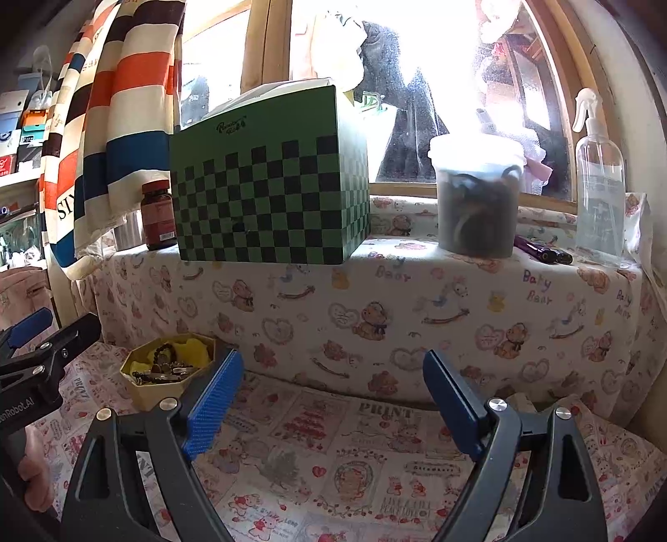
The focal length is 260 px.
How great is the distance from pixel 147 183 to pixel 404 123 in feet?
2.091

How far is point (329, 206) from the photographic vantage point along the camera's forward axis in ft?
0.562

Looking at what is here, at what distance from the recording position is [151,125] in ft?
0.798

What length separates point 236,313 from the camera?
263 millimetres

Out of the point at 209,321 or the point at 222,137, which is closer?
the point at 222,137

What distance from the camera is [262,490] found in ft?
0.443

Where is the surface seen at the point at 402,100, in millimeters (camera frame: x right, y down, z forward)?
(195, -513, 575)

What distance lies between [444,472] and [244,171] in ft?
0.920

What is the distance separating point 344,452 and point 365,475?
30 mm

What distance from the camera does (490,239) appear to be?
0.186 metres

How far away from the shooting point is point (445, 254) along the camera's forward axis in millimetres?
201

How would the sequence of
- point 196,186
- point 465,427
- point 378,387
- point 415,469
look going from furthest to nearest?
point 378,387, point 196,186, point 415,469, point 465,427

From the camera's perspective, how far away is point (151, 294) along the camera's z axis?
308 millimetres

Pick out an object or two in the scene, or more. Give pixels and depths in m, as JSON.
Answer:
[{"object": "printed cloth", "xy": [334, 450], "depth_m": 0.177}, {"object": "gold octagonal box", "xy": [167, 390], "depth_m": 0.184}, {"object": "lidded tub", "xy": [477, 196], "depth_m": 0.178}, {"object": "green checkered box", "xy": [267, 196], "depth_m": 0.181}]

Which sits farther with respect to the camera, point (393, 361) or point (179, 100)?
point (179, 100)

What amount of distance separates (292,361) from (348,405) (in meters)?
0.075

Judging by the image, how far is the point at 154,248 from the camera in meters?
0.308

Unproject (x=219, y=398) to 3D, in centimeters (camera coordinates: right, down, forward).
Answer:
(-4.4, 4.5, 8.4)
